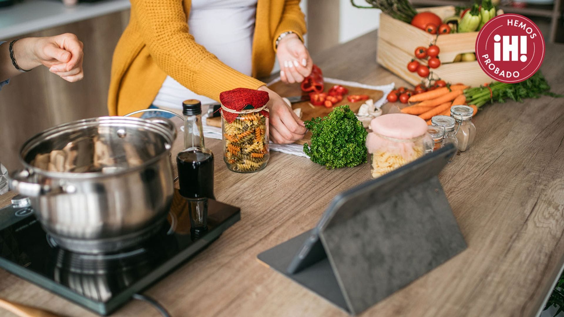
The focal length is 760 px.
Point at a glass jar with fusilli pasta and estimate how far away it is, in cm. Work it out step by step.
Position in the image: (245, 129)
Edge pixels: (243, 88), (246, 171)
Size in pixels = √((246 - 243)² + (171 - 88)²) = 83 px
Actual size ≈ 15.6 cm
Depth = focal length · actual size / size in pixels = 760 · 15.6 / 83 = 142.8 cm
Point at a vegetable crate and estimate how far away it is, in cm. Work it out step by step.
Position in the image: (414, 37)
Edge pixels: (378, 36), (491, 79)
Size in pixels = √((491 - 378)² + (79 - 36)²) = 121 px
Actual size ≈ 31.3 cm
Depth = focal length · actual size / size in pixels = 760 · 31.3 / 121 = 196.6 cm
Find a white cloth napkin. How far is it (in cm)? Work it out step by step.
Position in the image: (295, 146)
Edge pixels: (207, 136), (393, 87)
Size in pixels = √((393 - 207)² + (136 - 87)²) = 192 px
Actual size ≈ 41.7 cm
Depth = focal length · actual size / size in pixels = 760 · 41.7 / 192 = 165.1 cm
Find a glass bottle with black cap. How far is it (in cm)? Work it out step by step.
Position in the image: (196, 167)
Edge pixels: (191, 99), (199, 234)
Size in pixels = √((199 - 191)² + (234 - 99)²) = 135 px
Actual size ≈ 23.3 cm
Depth = focal length · actual size / size in pixels = 760 · 23.3 / 135 = 131.2 cm
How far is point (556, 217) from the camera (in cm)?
132.0
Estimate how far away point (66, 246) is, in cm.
114.0
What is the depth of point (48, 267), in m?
1.124
